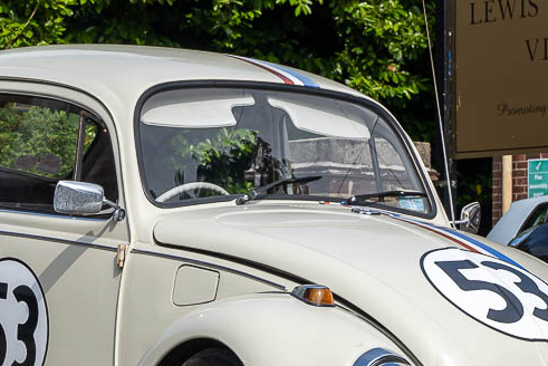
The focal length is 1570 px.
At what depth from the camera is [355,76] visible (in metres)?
25.1

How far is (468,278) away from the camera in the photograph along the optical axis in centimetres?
544

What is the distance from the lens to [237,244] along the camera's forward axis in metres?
5.60

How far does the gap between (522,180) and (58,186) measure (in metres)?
17.4

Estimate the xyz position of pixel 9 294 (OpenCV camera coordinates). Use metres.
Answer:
(-1.04, 0.44, 6.18)

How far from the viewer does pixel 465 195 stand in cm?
2755

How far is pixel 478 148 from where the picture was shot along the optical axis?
418 inches

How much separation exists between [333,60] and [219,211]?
19.7 m

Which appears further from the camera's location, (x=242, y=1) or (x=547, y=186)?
(x=242, y=1)

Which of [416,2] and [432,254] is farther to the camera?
[416,2]

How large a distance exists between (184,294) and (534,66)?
522 cm

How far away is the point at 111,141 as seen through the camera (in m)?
6.18

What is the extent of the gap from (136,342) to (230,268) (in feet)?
1.51

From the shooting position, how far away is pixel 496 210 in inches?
901

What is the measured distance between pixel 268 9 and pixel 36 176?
19.8m

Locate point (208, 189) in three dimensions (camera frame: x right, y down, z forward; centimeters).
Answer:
(-26, 2, 611)

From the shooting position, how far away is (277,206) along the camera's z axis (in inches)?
241

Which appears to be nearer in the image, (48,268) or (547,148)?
(48,268)

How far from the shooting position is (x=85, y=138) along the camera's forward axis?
6290 millimetres

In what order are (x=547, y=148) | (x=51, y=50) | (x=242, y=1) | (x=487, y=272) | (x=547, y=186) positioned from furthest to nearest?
(x=242, y=1), (x=547, y=186), (x=547, y=148), (x=51, y=50), (x=487, y=272)

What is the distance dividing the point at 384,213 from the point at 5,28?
17.0 meters

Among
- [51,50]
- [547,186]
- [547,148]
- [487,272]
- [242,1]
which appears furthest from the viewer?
[242,1]

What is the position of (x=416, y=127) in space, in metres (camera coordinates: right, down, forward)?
(2.45, -0.95, 27.05)
